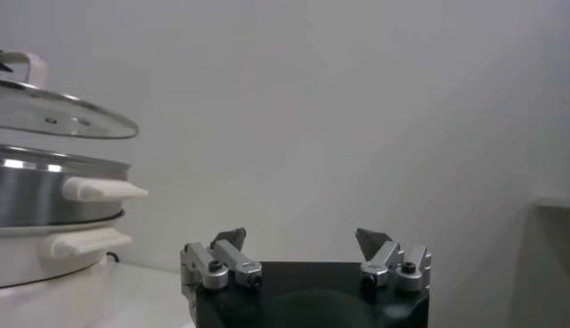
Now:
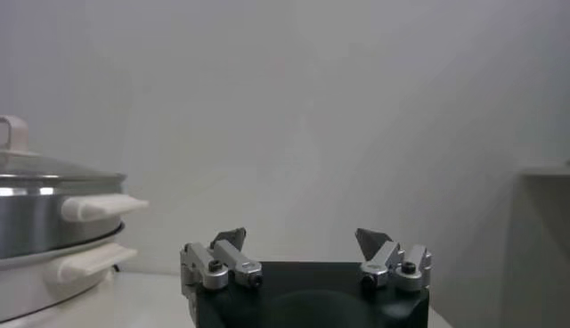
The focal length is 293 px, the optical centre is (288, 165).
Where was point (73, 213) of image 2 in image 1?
[73, 192]
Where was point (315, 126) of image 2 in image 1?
[324, 136]
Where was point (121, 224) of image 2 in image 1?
[122, 211]
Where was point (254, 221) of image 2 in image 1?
[254, 226]
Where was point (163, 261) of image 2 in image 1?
[161, 257]
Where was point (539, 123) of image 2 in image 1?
[556, 153]
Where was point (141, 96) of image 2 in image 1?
[158, 94]
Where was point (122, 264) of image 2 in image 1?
[121, 254]
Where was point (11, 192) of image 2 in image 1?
[21, 165]
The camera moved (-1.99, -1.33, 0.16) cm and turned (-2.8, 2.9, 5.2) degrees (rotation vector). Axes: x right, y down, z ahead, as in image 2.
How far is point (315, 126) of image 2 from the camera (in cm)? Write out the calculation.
In image 1: (324, 136)
Lens distortion: small
With the camera's turn undone = (324, 136) rotated by (2.8, -2.9, -5.2) degrees = (306, 119)
Shift in x = 306 - 315 = -9 px, too small to triangulate
Estimated depth: about 62.4 cm
